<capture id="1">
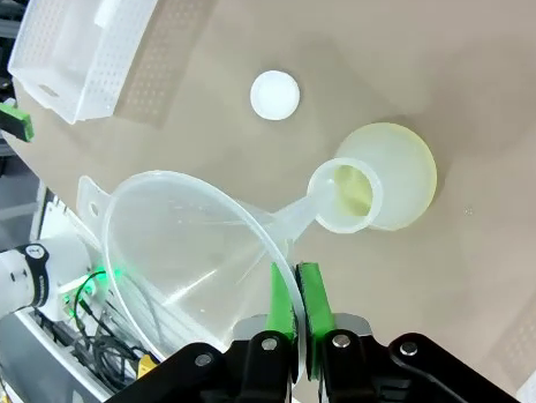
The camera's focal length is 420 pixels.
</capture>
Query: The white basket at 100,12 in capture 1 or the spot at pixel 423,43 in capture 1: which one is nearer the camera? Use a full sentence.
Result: Of the white basket at 100,12 in capture 1 and the spot at pixel 423,43 in capture 1, the shallower in depth is the spot at pixel 423,43 in capture 1.
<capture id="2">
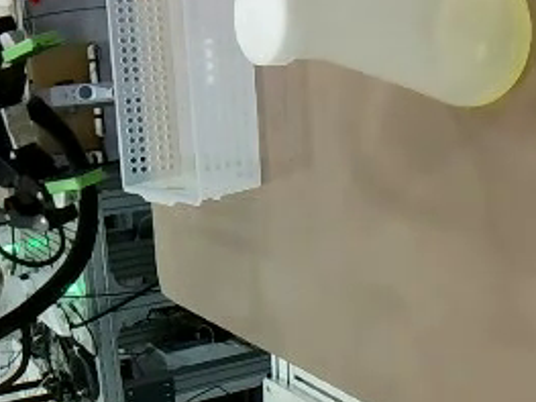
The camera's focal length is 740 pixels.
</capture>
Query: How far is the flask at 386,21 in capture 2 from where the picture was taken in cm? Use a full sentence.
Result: In camera coordinates, the flask at 386,21 in capture 2 has a depth of 37.9 cm.
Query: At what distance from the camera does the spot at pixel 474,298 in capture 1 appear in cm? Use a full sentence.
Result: Looking through the camera, the spot at pixel 474,298 in capture 1 is about 38.1 cm away.
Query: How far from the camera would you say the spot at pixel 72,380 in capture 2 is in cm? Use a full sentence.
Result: Looking through the camera, the spot at pixel 72,380 in capture 2 is about 195.5 cm away.
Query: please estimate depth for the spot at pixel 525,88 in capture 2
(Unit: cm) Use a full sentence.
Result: The camera sees the spot at pixel 525,88 in capture 2 at a depth of 44.7 cm.
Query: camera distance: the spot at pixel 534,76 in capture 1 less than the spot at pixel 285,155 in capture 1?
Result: Yep
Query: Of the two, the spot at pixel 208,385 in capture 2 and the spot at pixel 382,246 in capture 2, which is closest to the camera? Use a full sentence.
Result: Of the spot at pixel 208,385 in capture 2 and the spot at pixel 382,246 in capture 2, the camera is closer to the spot at pixel 382,246 in capture 2.
